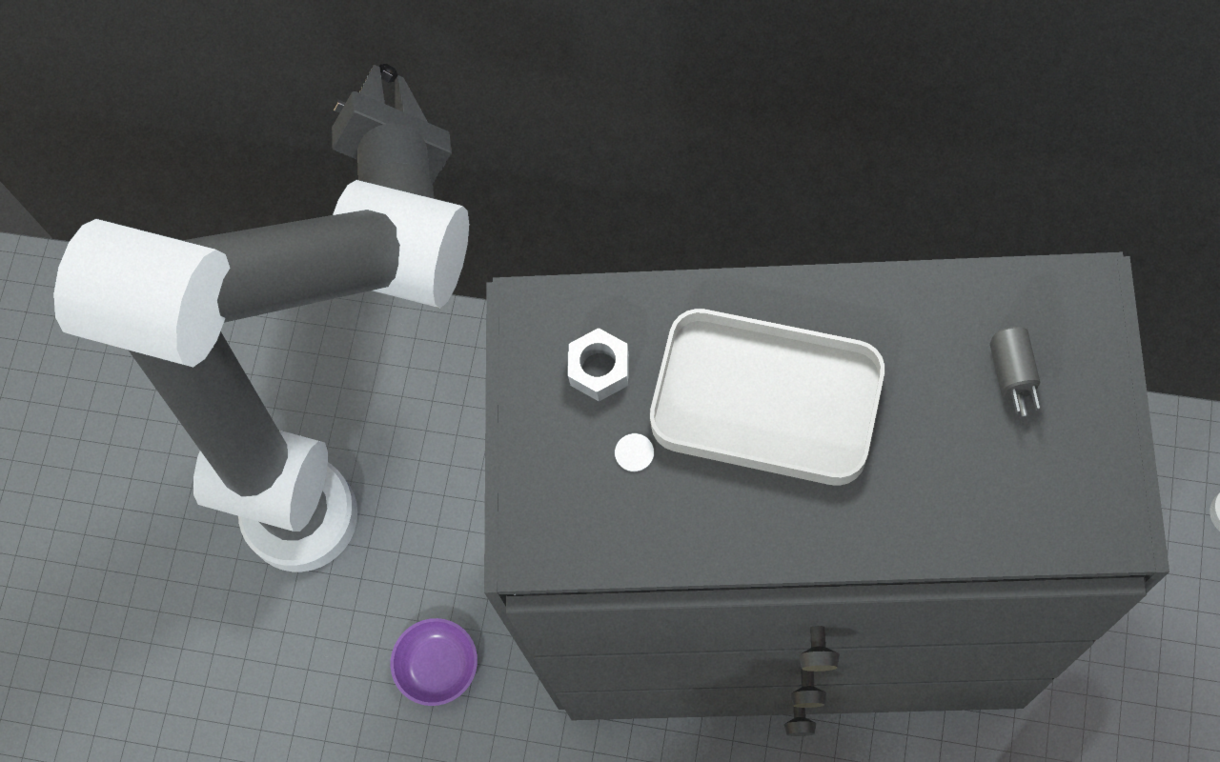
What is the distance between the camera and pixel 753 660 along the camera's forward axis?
1.29 m

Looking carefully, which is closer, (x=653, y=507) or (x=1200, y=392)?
(x=653, y=507)

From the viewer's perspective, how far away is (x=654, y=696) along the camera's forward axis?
1.45 m

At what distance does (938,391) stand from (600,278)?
0.24 metres

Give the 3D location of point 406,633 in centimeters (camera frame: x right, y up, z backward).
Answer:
(-18.9, -23.5, -159.9)

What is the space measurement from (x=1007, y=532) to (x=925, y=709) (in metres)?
0.49

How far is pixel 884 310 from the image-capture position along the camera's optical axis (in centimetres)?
115.0

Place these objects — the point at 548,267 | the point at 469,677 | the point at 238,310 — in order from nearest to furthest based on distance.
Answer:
the point at 238,310, the point at 469,677, the point at 548,267

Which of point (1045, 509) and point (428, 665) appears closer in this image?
point (1045, 509)

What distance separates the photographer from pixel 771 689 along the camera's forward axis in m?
1.42

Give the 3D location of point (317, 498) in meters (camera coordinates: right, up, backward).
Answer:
(-0.262, -0.106, -1.543)

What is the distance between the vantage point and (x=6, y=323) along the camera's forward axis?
1.75 metres

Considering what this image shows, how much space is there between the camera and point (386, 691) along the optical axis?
63.01 inches

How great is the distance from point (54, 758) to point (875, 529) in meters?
0.89

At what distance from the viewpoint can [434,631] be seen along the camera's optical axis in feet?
5.28

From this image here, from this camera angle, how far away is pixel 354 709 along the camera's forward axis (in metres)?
1.60

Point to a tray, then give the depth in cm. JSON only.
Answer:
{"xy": [767, 396], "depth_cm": 113.2}

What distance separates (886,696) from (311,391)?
63.7cm

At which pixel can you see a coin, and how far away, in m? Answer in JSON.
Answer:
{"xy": [634, 452], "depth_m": 1.127}
